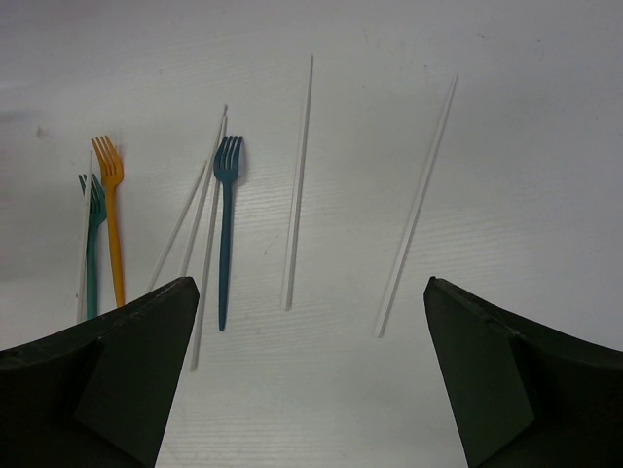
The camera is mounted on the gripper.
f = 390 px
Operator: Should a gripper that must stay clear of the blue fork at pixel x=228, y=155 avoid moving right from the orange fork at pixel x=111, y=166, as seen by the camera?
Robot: Yes.
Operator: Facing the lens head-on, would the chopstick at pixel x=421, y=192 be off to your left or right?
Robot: Left.
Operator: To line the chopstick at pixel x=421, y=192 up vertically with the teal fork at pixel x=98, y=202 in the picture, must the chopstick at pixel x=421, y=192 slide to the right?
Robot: No.
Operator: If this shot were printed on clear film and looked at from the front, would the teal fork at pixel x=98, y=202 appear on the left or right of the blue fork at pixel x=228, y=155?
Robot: Left.
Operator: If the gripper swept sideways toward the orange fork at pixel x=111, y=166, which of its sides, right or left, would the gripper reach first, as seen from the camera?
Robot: Right.
